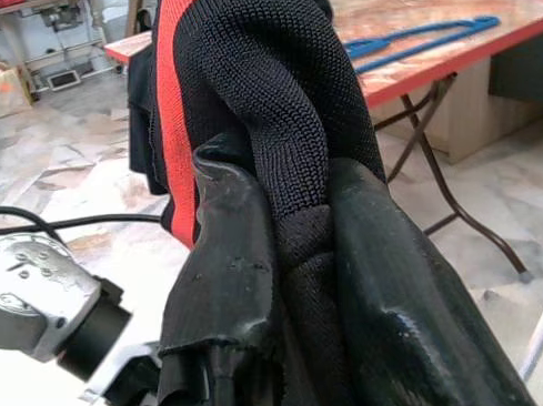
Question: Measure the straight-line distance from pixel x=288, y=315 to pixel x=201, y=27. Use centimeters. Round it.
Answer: It's about 6 centimeters.

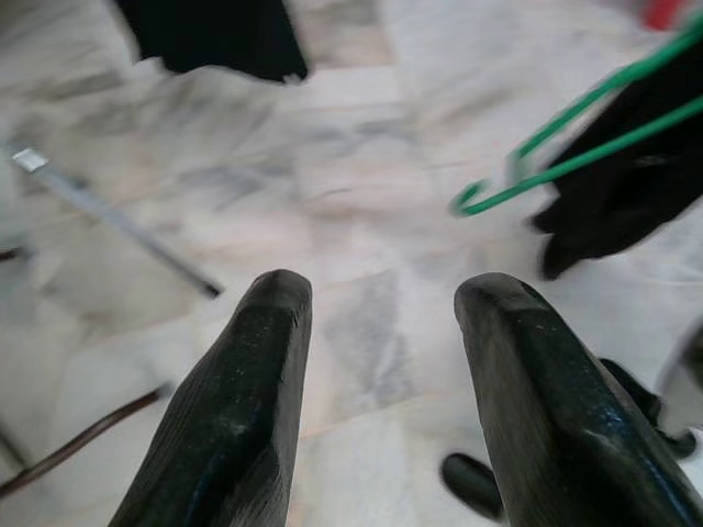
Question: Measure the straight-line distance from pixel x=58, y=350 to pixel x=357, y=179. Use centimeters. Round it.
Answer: It's about 69 centimeters.

